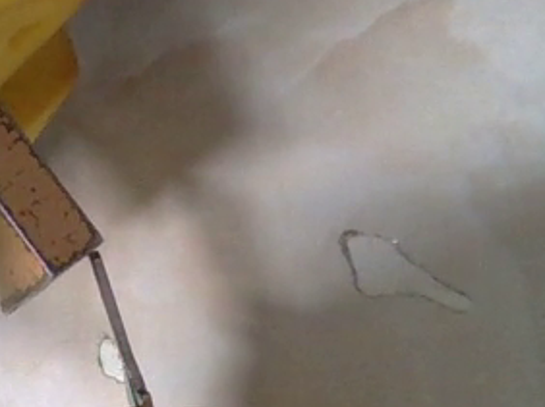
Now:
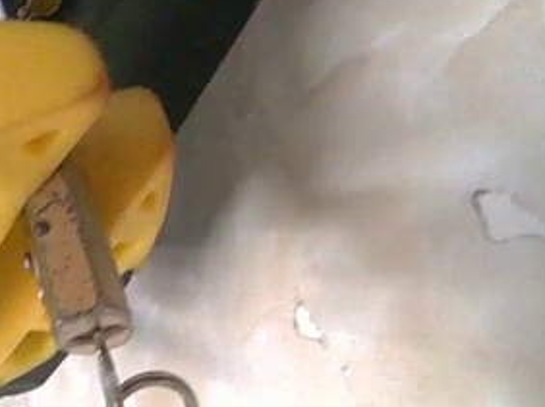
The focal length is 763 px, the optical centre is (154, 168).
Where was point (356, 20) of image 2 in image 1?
out of view
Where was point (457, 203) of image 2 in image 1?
[319, 242]
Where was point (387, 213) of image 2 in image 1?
[226, 242]
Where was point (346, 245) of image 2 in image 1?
[170, 274]
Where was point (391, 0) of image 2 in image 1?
out of view
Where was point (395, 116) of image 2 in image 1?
[241, 124]
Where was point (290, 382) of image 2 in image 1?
out of view
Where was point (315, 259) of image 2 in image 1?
[129, 285]
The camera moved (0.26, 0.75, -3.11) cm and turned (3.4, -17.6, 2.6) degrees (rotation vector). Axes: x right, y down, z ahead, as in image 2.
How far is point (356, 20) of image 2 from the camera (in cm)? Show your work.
Match in image 1: out of view, so can't triangulate
Depth ~ 13.9 cm
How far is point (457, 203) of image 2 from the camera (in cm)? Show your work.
Match in image 1: (319, 242)
Lens distortion: small
Corrected for the turn = (319, 242) rotated by (-3.4, 17.6, -2.6) degrees = (599, 286)
Parallax in x = 599 - 457 = 142 px
Pixels from centre = 599 - 154 = 445 px
Depth = (focal length * move right - pixels from centre * move ahead) / parallax = (763 * 0.26 - 445 * (-3.11)) / 142 = (198.38 - (-1383.95)) / 142 = 1582.33 / 142 = 11.1 cm
